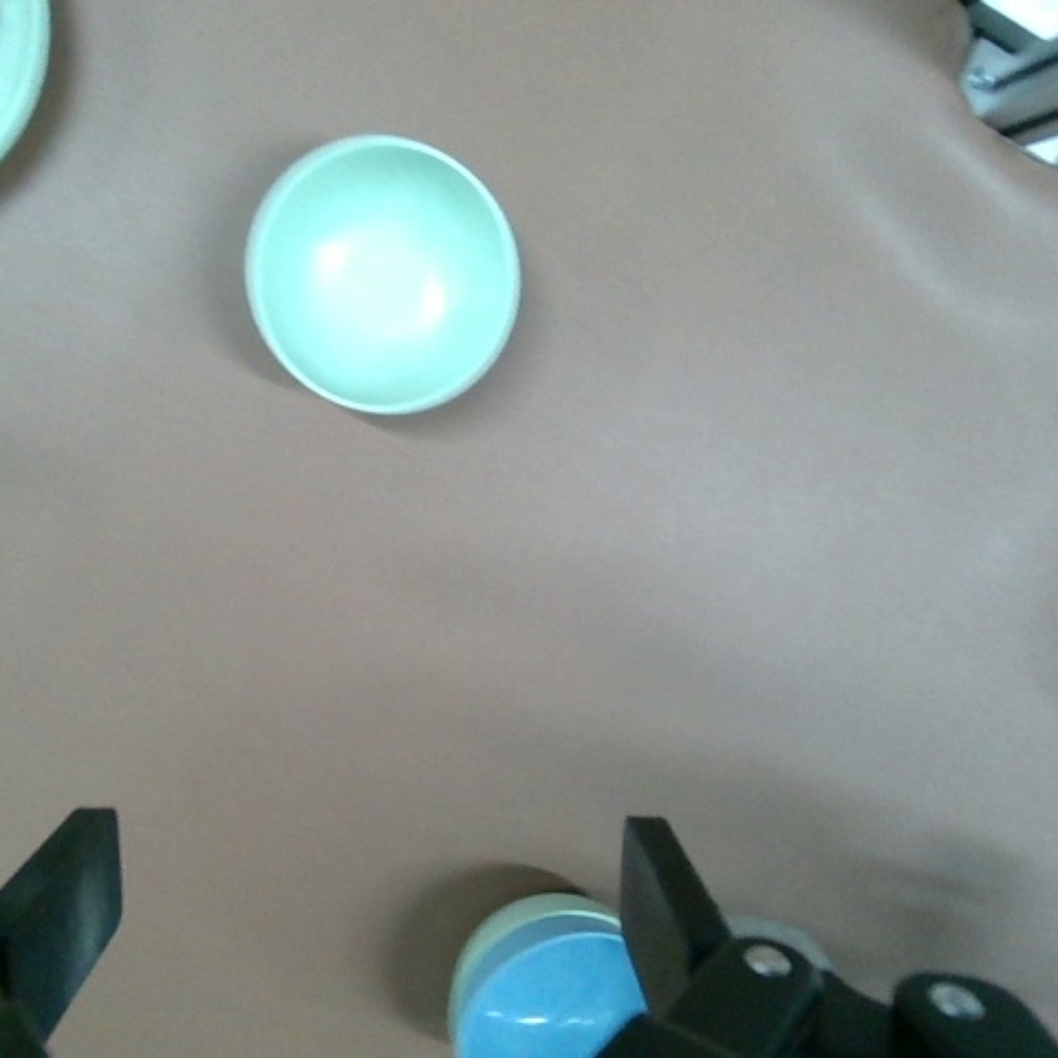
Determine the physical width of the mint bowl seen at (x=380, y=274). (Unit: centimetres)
14.1 cm or so.
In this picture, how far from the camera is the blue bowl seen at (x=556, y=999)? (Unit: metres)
Close to 0.558 m.
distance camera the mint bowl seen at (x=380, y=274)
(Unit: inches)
18.7 in or so.
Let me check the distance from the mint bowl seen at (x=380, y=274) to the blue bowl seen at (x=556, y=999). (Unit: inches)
18.5 in or so.
